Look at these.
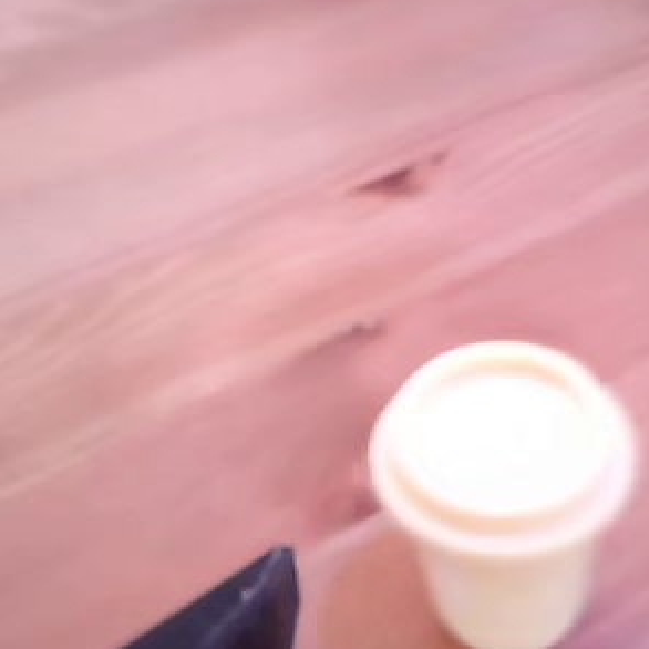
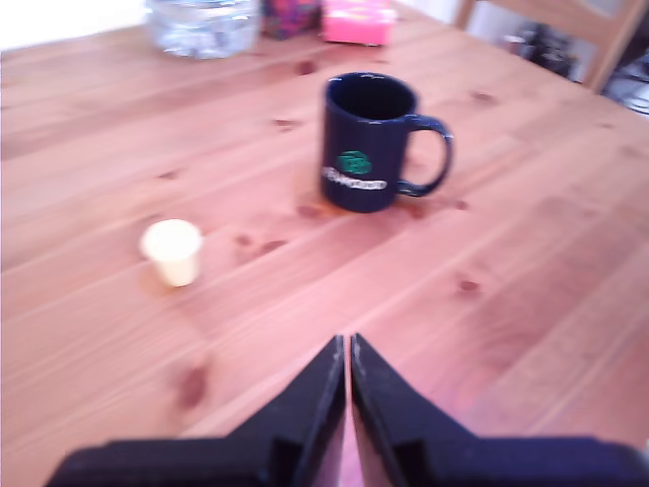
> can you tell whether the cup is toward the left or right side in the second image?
left
